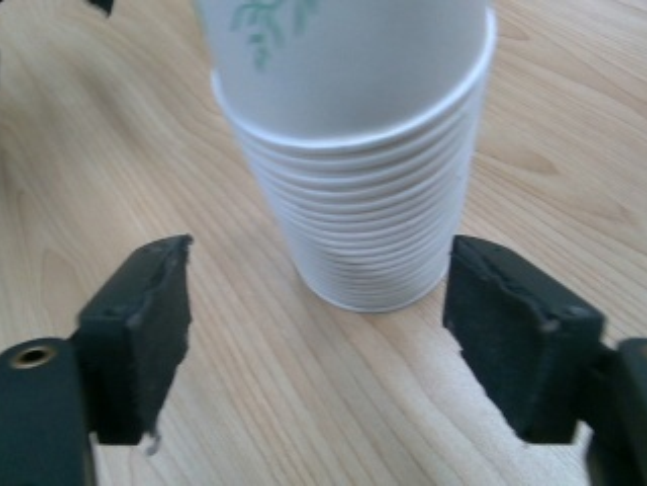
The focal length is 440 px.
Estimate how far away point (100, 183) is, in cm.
26.5
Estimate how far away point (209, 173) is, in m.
0.248
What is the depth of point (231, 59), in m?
0.096
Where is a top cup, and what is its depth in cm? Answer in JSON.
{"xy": [334, 67], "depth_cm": 8.8}
